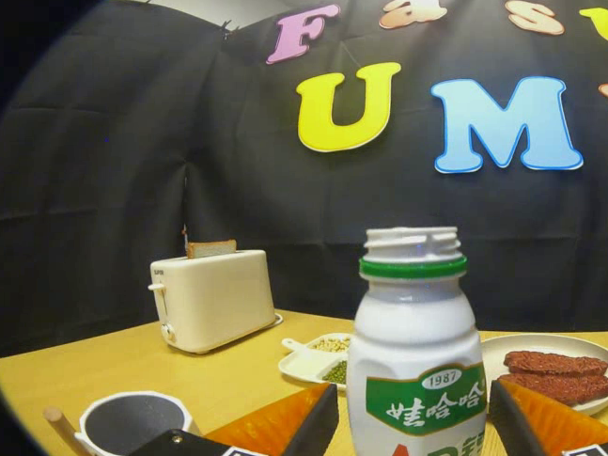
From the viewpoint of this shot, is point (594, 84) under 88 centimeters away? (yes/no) yes
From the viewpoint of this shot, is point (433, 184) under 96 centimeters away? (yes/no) yes
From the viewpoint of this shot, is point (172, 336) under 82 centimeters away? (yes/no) yes
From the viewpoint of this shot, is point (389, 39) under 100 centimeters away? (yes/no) yes
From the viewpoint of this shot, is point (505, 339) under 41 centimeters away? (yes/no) yes
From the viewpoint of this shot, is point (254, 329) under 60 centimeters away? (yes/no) yes
